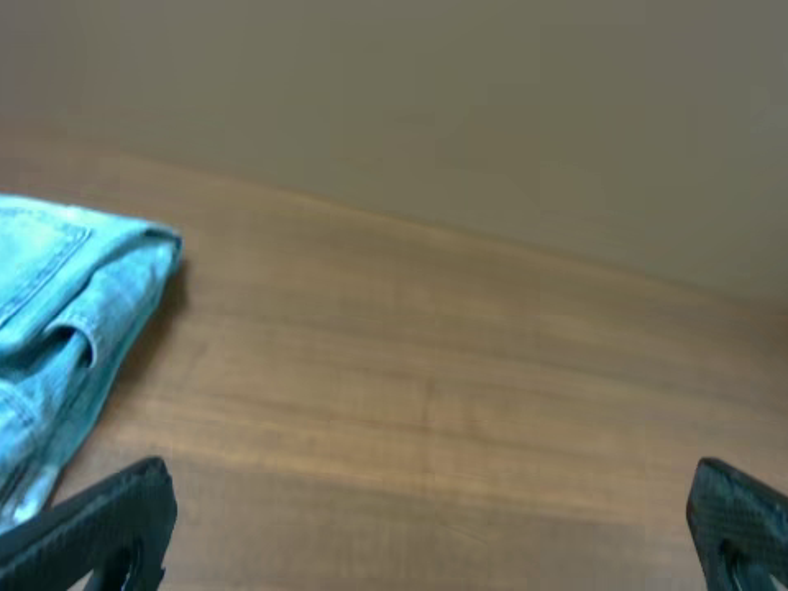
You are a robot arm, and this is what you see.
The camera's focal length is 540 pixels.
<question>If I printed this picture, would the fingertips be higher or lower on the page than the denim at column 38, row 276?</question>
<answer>Lower</answer>
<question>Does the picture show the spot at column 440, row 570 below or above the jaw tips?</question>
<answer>Below</answer>
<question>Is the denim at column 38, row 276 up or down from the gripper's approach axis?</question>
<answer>Down</answer>
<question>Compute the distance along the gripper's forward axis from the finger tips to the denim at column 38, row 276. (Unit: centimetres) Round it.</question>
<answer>23 centimetres</answer>
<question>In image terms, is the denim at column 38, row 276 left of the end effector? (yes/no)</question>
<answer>Yes</answer>
